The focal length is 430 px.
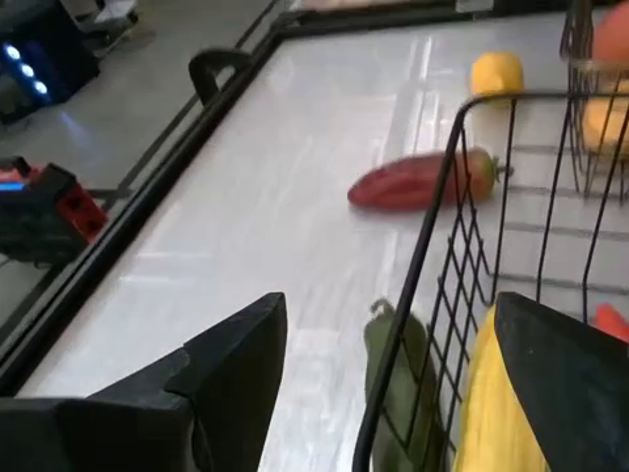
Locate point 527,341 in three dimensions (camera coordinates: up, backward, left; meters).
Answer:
(-0.022, -0.086, -0.045)

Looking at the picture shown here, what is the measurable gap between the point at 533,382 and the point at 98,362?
338 millimetres

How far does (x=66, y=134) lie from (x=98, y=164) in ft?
1.816

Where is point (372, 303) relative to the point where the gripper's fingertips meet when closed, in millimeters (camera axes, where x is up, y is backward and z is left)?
(-29, -200, -23)

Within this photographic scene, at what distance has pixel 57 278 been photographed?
1.763 meters

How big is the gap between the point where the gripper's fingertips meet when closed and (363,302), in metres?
0.206

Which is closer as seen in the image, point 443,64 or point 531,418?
point 531,418

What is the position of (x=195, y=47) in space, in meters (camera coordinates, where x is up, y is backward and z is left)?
(1.351, -3.129, 0.844)

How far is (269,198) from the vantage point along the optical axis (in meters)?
0.425

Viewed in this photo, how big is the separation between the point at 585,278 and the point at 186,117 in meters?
2.417

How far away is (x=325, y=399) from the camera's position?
0.269m

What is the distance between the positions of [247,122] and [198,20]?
3.497 meters

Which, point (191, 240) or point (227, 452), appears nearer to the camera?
point (227, 452)

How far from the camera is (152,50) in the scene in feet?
10.797

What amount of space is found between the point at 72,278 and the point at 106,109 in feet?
8.948

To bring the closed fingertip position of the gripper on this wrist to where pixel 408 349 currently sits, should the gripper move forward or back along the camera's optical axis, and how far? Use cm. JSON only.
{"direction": "forward", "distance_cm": 13.0}

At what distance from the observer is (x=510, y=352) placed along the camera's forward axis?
0.093 metres

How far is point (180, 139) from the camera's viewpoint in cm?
51.6

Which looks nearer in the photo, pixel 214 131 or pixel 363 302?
pixel 363 302

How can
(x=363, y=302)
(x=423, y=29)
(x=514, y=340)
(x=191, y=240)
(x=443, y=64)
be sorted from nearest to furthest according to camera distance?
(x=514, y=340)
(x=363, y=302)
(x=191, y=240)
(x=443, y=64)
(x=423, y=29)

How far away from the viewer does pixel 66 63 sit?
2976mm

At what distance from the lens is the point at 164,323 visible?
350mm

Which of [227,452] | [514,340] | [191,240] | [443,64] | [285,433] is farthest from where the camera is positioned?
[443,64]

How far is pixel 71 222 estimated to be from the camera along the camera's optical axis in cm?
158.0

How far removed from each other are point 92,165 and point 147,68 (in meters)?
1.103

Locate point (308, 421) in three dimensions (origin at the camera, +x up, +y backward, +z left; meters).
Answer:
(-0.115, -0.262, 0.003)

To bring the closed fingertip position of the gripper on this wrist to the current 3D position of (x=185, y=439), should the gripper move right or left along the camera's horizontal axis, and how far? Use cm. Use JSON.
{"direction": "left", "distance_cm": 3.7}
